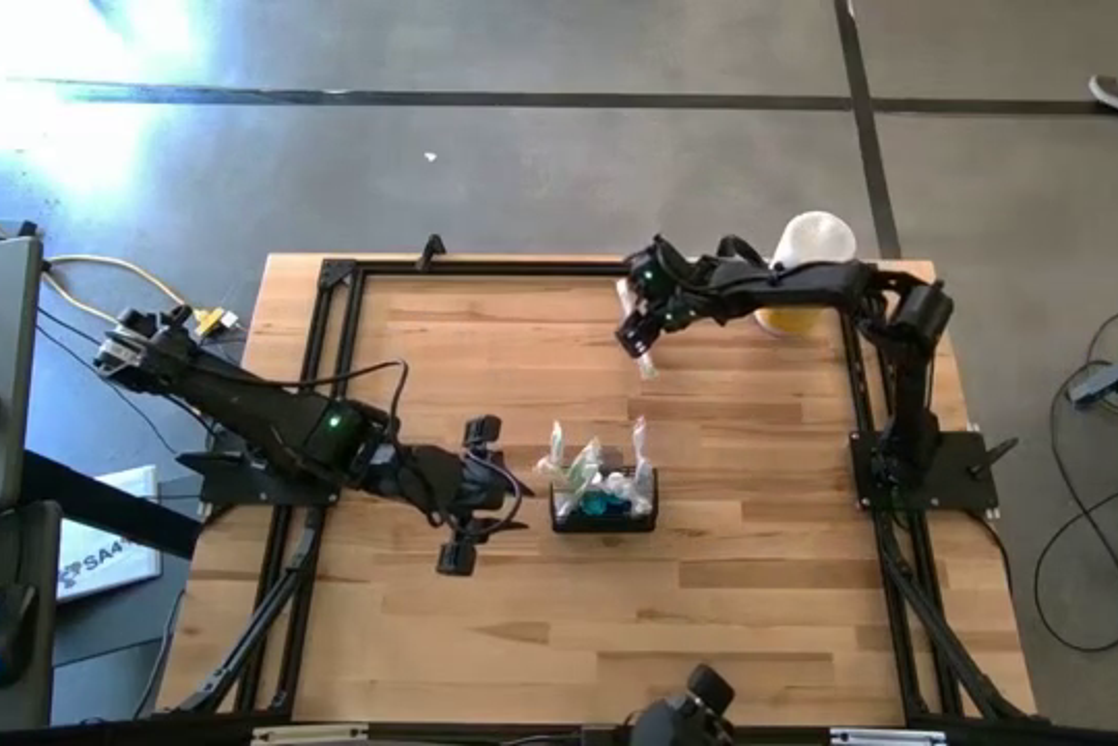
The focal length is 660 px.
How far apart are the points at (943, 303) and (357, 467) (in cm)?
64.5
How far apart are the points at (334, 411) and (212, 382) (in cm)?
12.3
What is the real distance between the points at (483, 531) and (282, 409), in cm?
24.4
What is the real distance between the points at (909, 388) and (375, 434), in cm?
63.4
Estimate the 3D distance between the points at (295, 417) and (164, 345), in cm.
14.9
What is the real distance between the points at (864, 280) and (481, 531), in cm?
51.4
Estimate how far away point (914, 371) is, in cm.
78.9
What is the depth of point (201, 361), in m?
0.65
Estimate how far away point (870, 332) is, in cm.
74.4
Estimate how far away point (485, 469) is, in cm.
67.8
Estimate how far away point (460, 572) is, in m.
0.69
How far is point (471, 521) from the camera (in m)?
0.72
